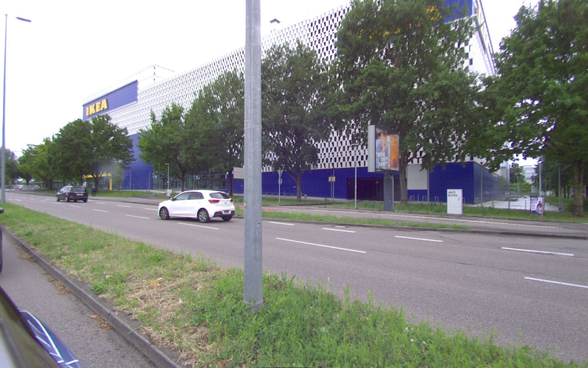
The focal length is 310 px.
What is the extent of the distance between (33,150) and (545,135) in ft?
318

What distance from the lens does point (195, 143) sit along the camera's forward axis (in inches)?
1470

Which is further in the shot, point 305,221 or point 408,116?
point 408,116

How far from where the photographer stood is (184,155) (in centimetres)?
4228

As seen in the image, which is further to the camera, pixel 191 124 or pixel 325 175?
pixel 325 175

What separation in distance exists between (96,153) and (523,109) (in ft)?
215

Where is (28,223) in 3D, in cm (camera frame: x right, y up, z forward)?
(-862, -128, 1008)

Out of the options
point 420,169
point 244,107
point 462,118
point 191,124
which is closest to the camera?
point 244,107

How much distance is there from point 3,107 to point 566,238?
29.8 metres

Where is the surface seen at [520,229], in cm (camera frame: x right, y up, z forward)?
(911, -180, 1206)

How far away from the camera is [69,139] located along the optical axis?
54330 millimetres

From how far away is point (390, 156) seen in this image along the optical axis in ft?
66.7

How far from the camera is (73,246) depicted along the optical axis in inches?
253

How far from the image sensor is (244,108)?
305 centimetres

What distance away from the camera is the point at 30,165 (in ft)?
250

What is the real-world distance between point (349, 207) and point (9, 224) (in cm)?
1881

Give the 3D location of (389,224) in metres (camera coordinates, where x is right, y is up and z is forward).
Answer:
(4.29, -1.72, 13.14)

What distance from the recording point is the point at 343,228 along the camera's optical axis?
12594 mm

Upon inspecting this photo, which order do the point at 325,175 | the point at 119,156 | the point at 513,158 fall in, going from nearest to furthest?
1. the point at 513,158
2. the point at 325,175
3. the point at 119,156

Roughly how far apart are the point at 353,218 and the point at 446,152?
1257 cm

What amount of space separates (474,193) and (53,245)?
124ft

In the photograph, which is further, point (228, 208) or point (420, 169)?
point (420, 169)

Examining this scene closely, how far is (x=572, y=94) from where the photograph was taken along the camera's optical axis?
1698 cm
